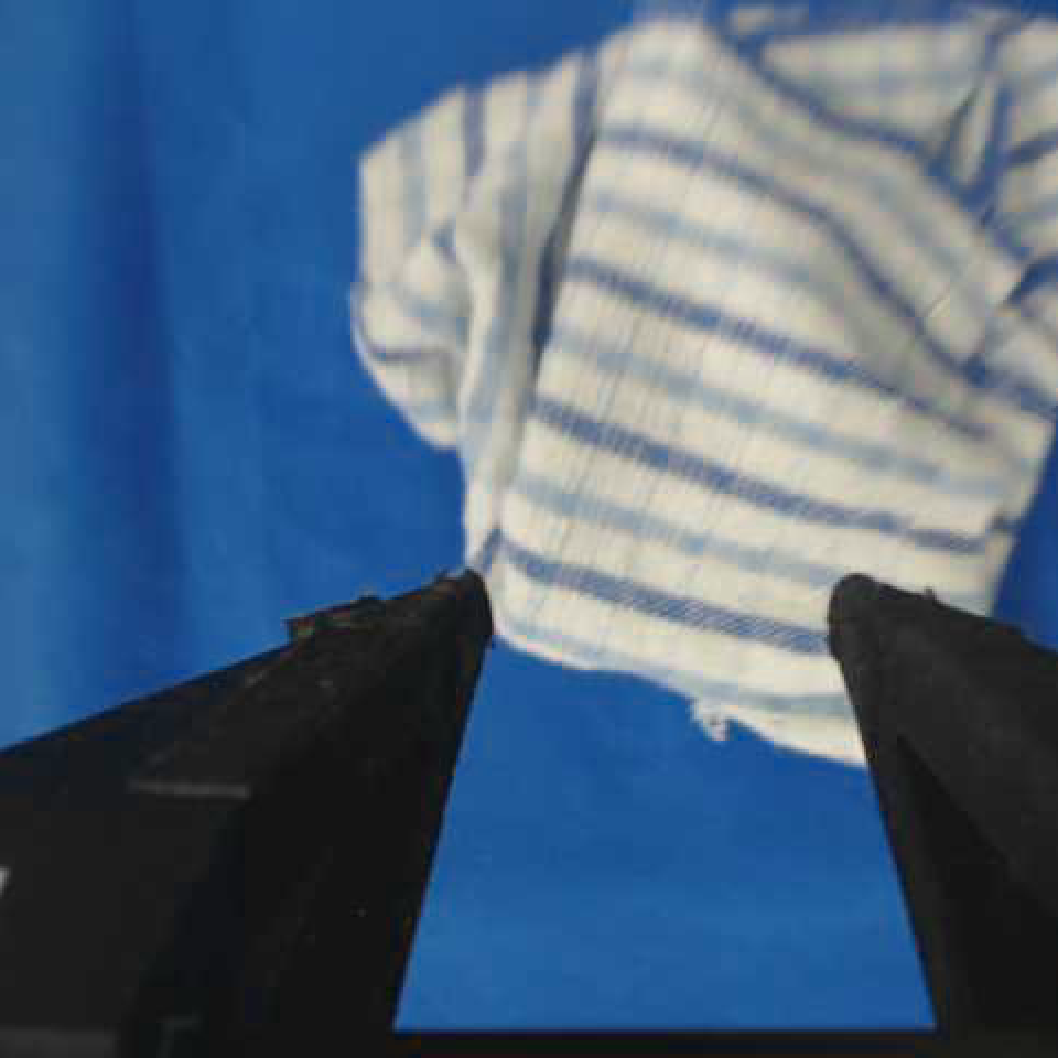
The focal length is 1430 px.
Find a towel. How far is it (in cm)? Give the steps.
Location: (779, 331)
Opposite edges: (567, 55), (1041, 471)
Span in the image = √((1041 - 567)² + (471 - 55)²) = 631 px
True span ≈ 13.5 cm
Distance from the camera = focal length · true span / span in the image = 1430 · 13.5 / 631 = 30.6 cm
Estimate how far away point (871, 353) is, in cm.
28.9
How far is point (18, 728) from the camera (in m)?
0.296
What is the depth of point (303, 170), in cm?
31.8
